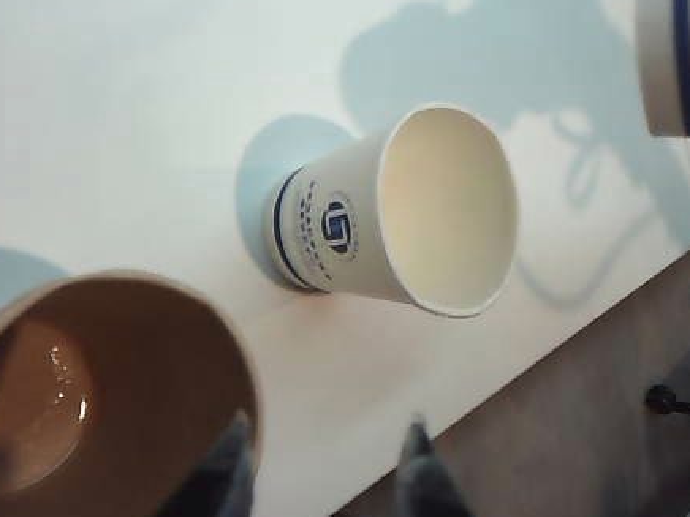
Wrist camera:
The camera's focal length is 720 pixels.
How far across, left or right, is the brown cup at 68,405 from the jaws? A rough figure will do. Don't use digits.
Ten centimetres left
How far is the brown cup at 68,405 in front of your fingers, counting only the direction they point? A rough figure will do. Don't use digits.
Ten centimetres
